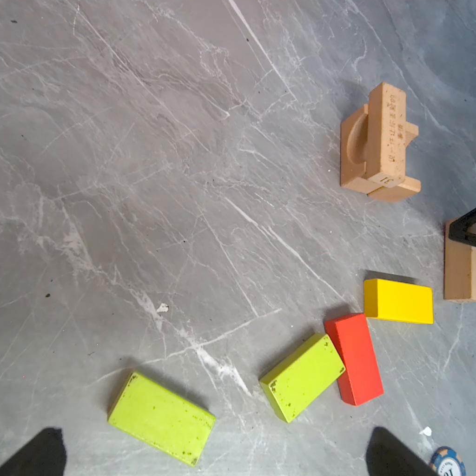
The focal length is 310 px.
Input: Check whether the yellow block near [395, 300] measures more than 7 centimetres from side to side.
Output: No
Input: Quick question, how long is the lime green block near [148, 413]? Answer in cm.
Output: 6.0
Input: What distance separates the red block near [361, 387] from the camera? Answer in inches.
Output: 9.3
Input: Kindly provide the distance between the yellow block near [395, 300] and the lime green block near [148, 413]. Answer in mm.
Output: 211
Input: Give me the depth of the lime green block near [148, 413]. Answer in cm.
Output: 18.7
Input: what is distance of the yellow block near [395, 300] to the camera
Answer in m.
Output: 0.259
